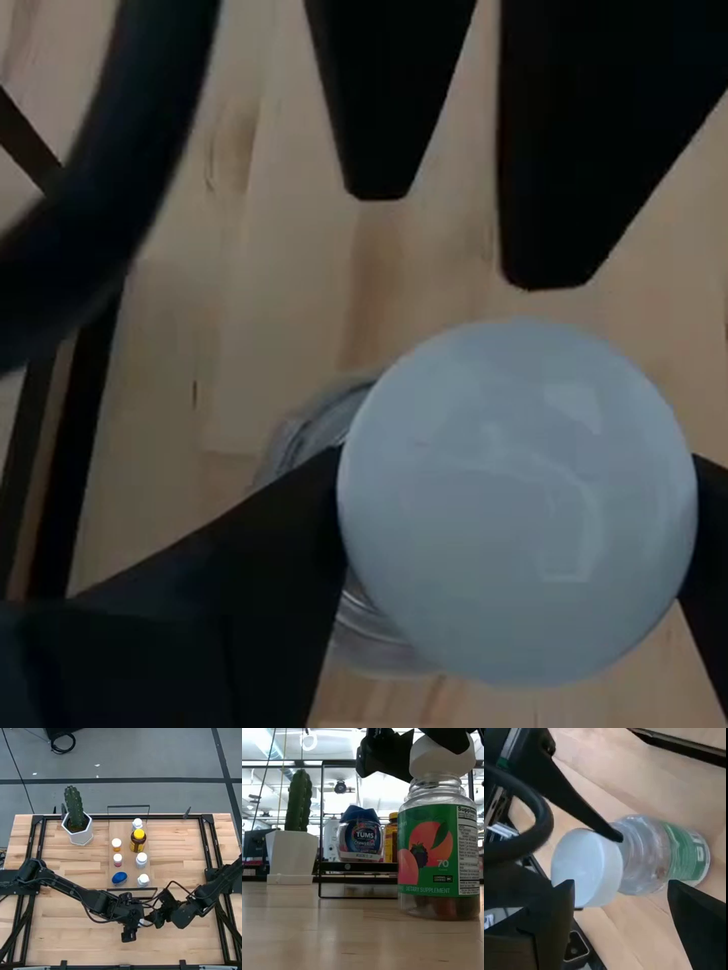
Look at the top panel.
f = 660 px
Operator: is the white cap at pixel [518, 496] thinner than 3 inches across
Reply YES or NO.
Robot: YES.
